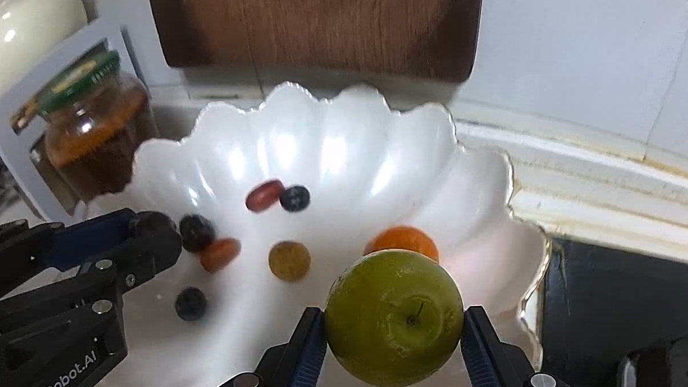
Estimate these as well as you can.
Input: Would a 0.089 m slot accommodate the green round fruit widthwise? True or false?
Output: true
Input: As seen in the photo, which lies farther from the camera: the white scalloped bowl or the green round fruit?
Output: The white scalloped bowl lies farther out.
